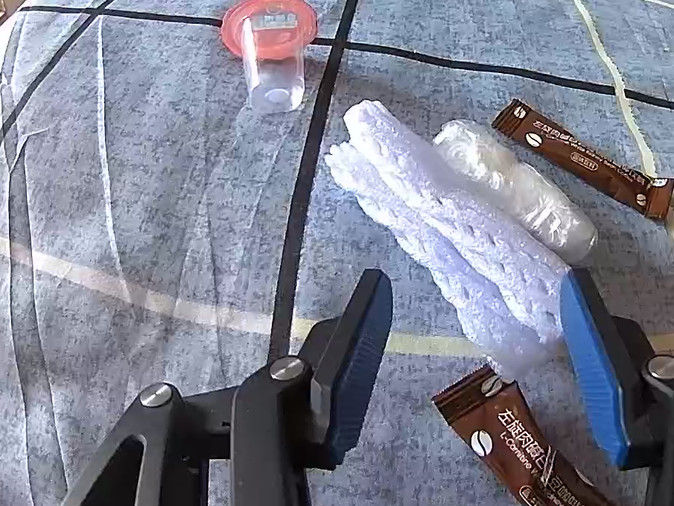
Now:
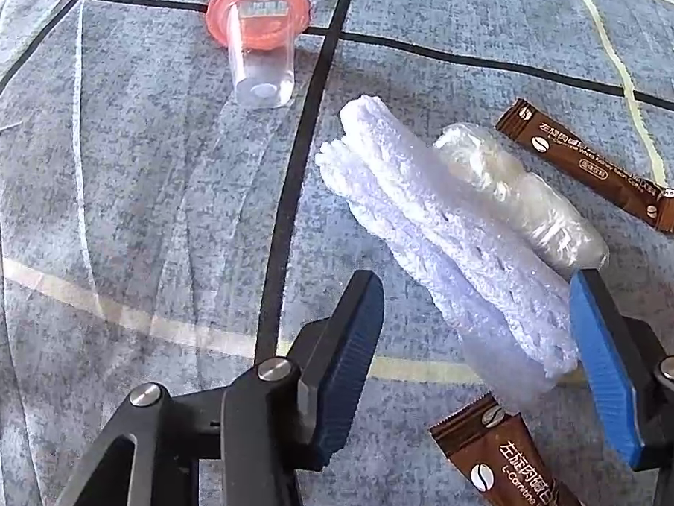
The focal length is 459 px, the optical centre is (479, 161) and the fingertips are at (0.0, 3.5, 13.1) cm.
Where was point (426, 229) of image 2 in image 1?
[424, 213]
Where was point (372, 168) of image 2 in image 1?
[374, 164]
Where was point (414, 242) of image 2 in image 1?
[414, 226]
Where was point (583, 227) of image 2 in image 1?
[573, 211]
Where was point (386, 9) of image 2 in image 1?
[388, 20]
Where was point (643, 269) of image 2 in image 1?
[634, 254]
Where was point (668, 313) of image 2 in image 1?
[658, 294]
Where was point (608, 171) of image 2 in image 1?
[598, 162]
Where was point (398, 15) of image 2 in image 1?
[399, 25]
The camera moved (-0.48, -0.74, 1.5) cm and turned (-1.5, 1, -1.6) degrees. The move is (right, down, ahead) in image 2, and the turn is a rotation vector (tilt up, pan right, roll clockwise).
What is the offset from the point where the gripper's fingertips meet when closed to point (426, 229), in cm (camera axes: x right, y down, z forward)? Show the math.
Same point in image 1: (424, 213)
Lens distortion: small
With the camera's turn undone = (424, 213) rotated by (1.5, -1, 1.6) degrees = (415, 199)
Shift in y = 199 − 229 = -30 px
Pixels from centre = 199 − 161 = 38 px
Depth = (focal length × move down − pixels from centre × move ahead) ÷ shift = (459 × (-0.74) − 38 × 1.5) ÷ (-30) = (-339.66 − 57) ÷ (-30) = -396.66 ÷ (-30) = 13.2 cm
Right of the camera = (x − centre x) × depth ÷ focal length = (426 − 479) × 13.2 ÷ 459 = -1.5 cm
Down from the camera = (y − centre y) × depth ÷ focal length = (229 − 161) × 13.2 ÷ 459 = 2.0 cm
Offset = (right, down, depth) − fingertips = (-1.5, 2.0, 13.2) − (0.0, 3.5, 13.1) = (-1.5, -1.5, 0.1) cm
Would closing now pinch that exact spot? maybe
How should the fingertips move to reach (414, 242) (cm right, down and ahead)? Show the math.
Same point in image 1: (414, 226)
Lens distortion: small
With the camera's turn undone = (414, 226) rotated by (1.5, -1, 1.6) degrees = (404, 212)
Shift in y = 212 − 242 = -30 px
Pixels from centre = 212 − 161 = 51 px
Depth = (focal length × move down − pixels from centre × move ahead) ÷ shift = (459 × (-0.74) − 51 × 1.5) ÷ (-30) = (-339.66 − 76.5) ÷ (-30) = -416.16 ÷ (-30) = 13.9 cm
Right of the camera = (x − centre x) × depth ÷ focal length = (414 − 479) × 13.9 ÷ 459 = -2.0 cm
Down from the camera = (y − centre y) × depth ÷ focal length = (242 − 161) × 13.9 ÷ 459 = 2.5 cm
Offset = (right, down, depth) − fingertips = (-2.0, 2.5, 13.9) − (0.0, 3.5, 13.1) = (-2.0, -1.0, 0.8) cm
Would closing now pinch that exact spot? maybe
